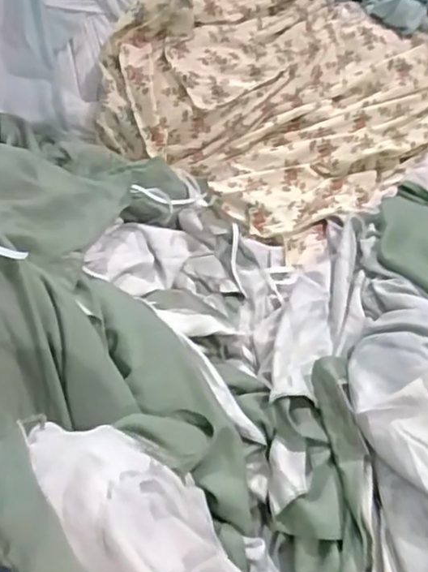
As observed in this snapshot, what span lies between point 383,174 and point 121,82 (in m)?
0.57

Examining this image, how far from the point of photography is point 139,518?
1.154ft

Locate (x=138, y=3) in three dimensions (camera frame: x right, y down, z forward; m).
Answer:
(-0.160, -0.595, 1.247)

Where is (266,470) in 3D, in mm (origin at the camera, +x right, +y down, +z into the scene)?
(64, 227, 784)

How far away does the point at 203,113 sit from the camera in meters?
1.27

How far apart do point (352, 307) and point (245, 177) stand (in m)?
0.40

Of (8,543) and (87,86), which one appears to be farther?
(87,86)

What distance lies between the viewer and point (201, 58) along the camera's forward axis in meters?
1.29

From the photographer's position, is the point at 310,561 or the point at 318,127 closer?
the point at 310,561

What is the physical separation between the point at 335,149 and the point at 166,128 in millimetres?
350

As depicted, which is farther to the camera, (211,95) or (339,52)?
(339,52)

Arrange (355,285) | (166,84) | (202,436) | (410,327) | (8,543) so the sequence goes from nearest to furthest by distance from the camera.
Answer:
(8,543) < (202,436) < (410,327) < (355,285) < (166,84)

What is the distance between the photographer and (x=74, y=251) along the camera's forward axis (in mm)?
821

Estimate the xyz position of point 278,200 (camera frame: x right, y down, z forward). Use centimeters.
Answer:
(12.4, -16.4, 117.4)

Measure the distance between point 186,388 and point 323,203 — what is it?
0.58 metres

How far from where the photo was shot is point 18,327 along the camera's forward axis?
0.70 m

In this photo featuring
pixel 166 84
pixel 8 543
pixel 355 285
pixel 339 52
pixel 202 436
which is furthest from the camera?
pixel 339 52

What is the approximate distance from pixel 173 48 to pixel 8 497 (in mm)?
1133

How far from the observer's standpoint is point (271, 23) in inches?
54.65

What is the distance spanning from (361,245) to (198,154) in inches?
16.12

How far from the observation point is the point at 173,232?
3.465 feet

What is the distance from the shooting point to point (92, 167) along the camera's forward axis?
1.13 metres

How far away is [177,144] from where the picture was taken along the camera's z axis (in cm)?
129.5
